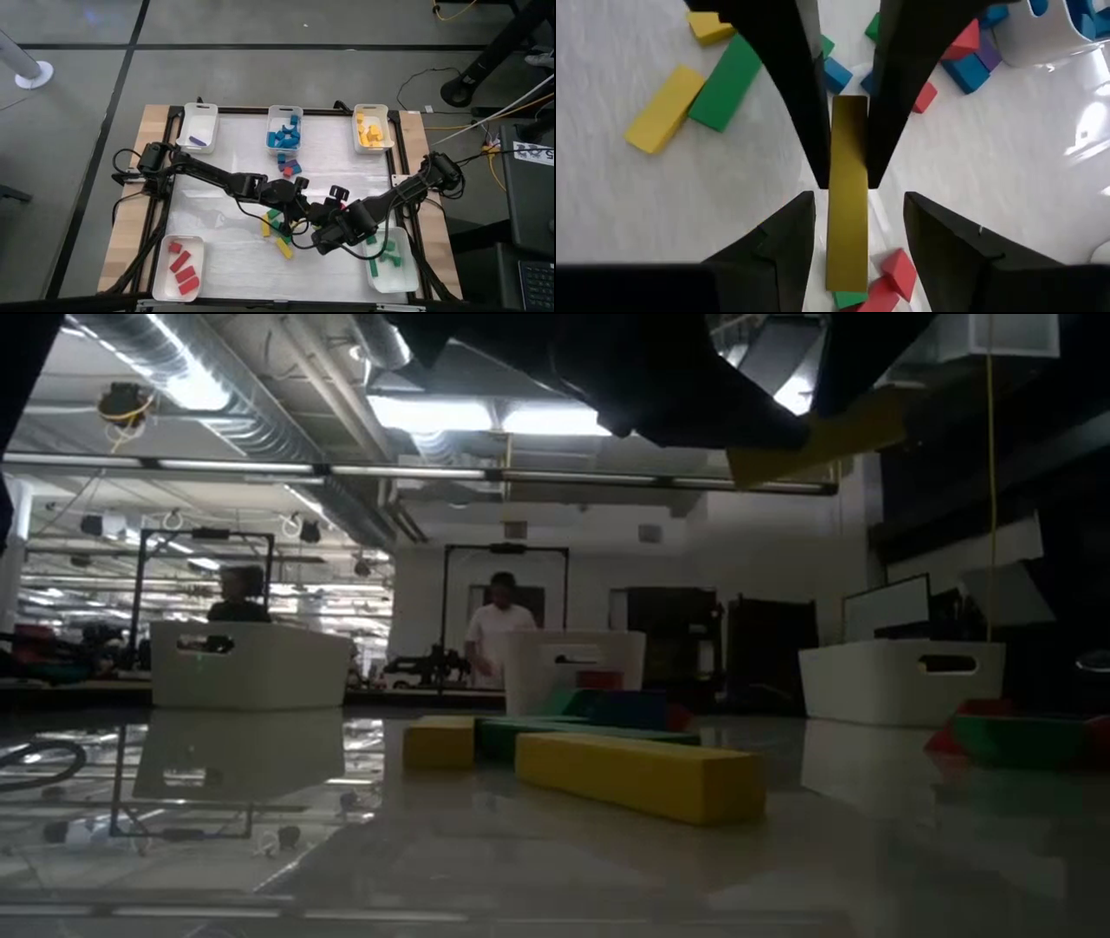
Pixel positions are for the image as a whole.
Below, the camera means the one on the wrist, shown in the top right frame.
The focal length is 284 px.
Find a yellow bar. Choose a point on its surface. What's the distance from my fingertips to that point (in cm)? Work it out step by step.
Where the fingertips would meet: at (859, 204), depth ≈ 10.9 cm
Yellow bar: at (665, 109), depth ≈ 22.8 cm
Ahead = object depth - fingertip depth = 22.8 - 10.9 = 11.9 cm
Right of the fingertips ≈ -14.6 cm
Down from the fingertips ≈ -5.6 cm
Straight-line distance = sqrt(ahead^2 + right^2 + down^2) = sqrt(11.9^2 + (-14.6)^2 + (-5.6)^2) = 19.7 cm
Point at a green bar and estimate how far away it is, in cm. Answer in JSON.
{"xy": [725, 82], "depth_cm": 24.0}
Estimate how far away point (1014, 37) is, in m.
0.304
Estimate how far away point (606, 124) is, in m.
0.232
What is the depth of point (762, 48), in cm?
8.1
